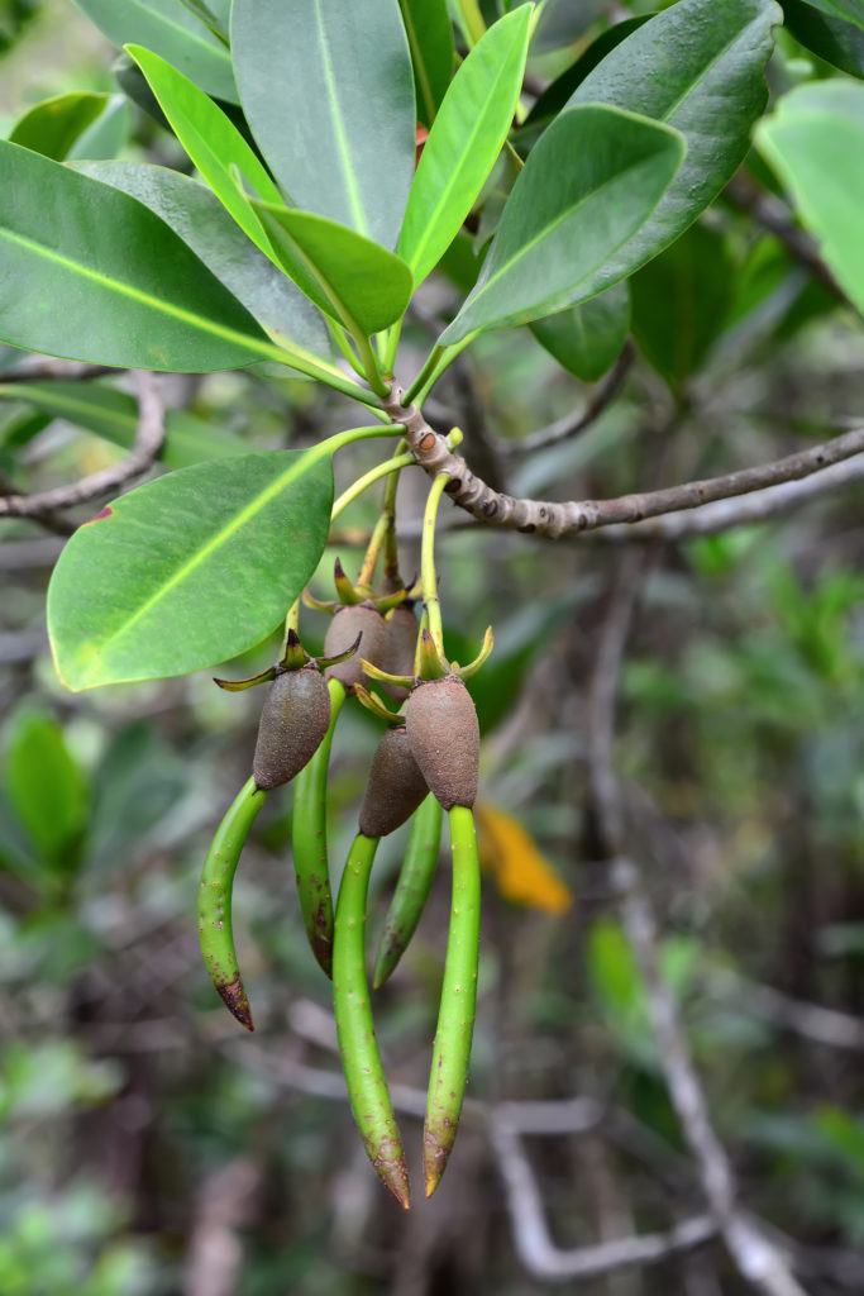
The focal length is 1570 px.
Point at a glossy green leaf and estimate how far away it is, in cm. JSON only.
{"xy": [187, 568], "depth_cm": 33.4}
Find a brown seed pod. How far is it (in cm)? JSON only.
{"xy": [444, 739], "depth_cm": 32.2}
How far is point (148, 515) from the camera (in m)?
0.338
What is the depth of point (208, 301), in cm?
37.9
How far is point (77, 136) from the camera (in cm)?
48.3
